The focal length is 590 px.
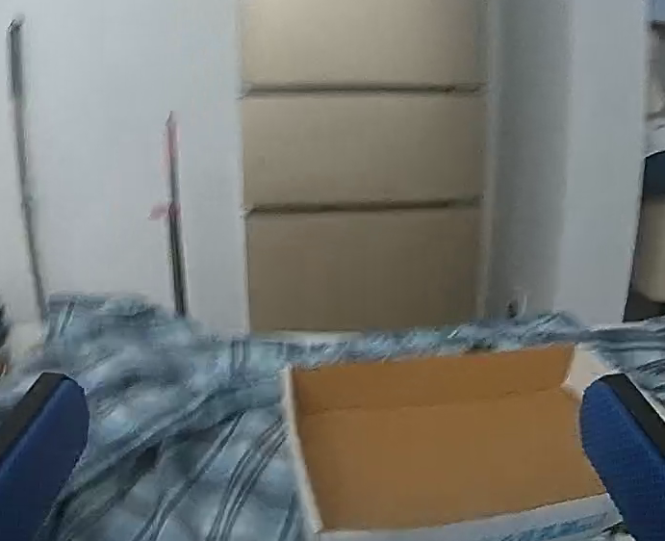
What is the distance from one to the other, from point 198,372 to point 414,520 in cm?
24.0

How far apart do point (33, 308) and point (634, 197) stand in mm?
1813

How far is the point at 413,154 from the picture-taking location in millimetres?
1222

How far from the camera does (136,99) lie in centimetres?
159.0

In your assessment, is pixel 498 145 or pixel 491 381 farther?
pixel 498 145

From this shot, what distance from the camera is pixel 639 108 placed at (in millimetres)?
1324

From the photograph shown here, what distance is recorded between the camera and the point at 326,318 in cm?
131.4

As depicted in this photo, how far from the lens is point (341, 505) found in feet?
1.095

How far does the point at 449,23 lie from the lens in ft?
3.751

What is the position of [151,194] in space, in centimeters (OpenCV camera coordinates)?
(-53.5, -21.6, 168.1)

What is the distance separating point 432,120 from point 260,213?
0.411 metres

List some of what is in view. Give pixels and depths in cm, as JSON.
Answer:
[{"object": "fridge", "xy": [359, 38], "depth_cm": 113.5}, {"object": "rumpled blue plaid cloth", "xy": [163, 529], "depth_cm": 28.6}, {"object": "empty cardboard box", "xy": [442, 442], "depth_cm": 39.8}]

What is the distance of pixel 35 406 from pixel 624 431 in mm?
100

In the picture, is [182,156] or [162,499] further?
[182,156]

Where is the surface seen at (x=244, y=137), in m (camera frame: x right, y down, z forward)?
(-0.179, -0.269, 1.174)

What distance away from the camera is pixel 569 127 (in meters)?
1.327

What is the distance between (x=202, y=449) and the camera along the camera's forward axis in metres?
0.387
